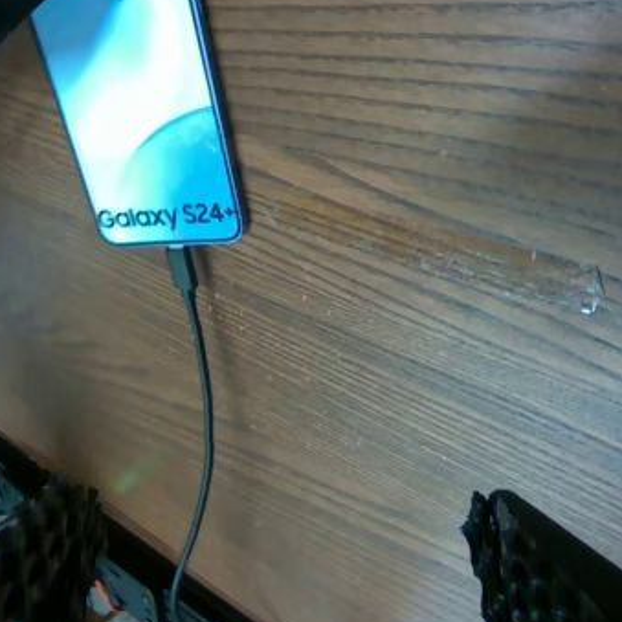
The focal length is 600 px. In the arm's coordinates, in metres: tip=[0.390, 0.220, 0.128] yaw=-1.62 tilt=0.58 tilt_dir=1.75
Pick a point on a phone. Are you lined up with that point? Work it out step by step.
Phone: at (120, 26)
Where the gripper would land: (524, 225)
Gap right in the image ≈ -0.165 m
Gap up in the image ≈ 0.048 m
Image right, in the arm's axes = (cos(yaw), sin(yaw)) = (cos(-1.62), sin(-1.62)) = (-0.049, -0.999)
Image up, in the arm's axes = (-sin(yaw), cos(yaw)) = (0.999, -0.049)
Move = gap right × image right + gap up × image up = -0.165 × (-0.049, -0.999) + 0.048 × (0.999, -0.049) = (0.056, 0.162) m
Target = tip + move = (0.390, 0.220) + (0.056, 0.162) = (0.446, 0.382) m
Distance to move = √(0.056² + 0.162²) = 0.171 m
Lined up (within 0.02 m)? 0.171 ≥ 0.02, so no
